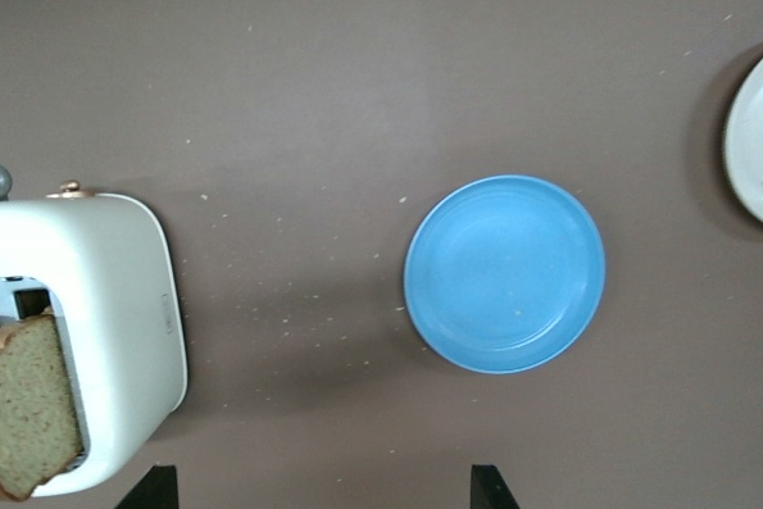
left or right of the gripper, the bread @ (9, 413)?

left

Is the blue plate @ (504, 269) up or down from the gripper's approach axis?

up

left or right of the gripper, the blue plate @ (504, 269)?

right

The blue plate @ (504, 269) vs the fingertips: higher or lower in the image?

higher

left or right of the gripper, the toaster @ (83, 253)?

left

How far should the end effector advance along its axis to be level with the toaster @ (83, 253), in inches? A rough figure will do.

7 in

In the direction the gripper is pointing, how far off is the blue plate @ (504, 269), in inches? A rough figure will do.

14 in

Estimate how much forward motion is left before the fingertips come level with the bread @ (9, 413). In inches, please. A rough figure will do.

6 in

